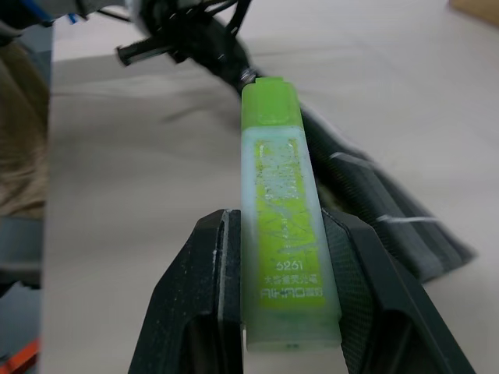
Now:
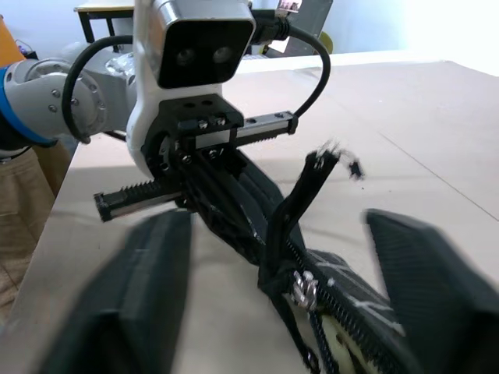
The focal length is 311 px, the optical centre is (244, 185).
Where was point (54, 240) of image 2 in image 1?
[67, 109]
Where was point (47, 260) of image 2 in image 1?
[66, 122]
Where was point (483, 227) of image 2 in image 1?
[395, 78]
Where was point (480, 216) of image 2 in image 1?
[395, 71]
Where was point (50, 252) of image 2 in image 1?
[66, 116]
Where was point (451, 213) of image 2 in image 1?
[375, 70]
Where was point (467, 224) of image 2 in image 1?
[384, 77]
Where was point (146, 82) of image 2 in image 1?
out of view
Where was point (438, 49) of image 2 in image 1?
out of view
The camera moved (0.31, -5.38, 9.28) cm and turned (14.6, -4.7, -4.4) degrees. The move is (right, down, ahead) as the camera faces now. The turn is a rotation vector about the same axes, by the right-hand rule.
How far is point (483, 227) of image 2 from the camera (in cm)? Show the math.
In image 1: (395, 78)
Lens distortion: small
With the camera's turn undone = (395, 78) rotated by (-14.6, 4.7, 4.4) degrees = (424, 171)
Disparity in x = 424 - 483 = -59 px
Pixels from centre = 424 - 244 = 180 px
Depth = (focal length * move right - pixels from centre * move ahead) / disparity = (311 * 0.31 - 180 * 9.28) / (-59) = (96.41 - 1670.4) / (-59) = -1573.99 / (-59) = 26.7 cm
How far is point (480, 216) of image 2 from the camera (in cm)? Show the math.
In image 1: (395, 71)
Lens distortion: small
With the camera's turn undone = (395, 71) rotated by (-14.6, 4.7, 4.4) degrees = (424, 164)
Disparity in x = 424 - 480 = -56 px
Pixels from centre = 424 - 244 = 180 px
Depth = (focal length * move right - pixels from centre * move ahead) / disparity = (311 * 0.31 - 180 * 9.28) / (-56) = (96.41 - 1670.4) / (-56) = -1573.99 / (-56) = 28.1 cm
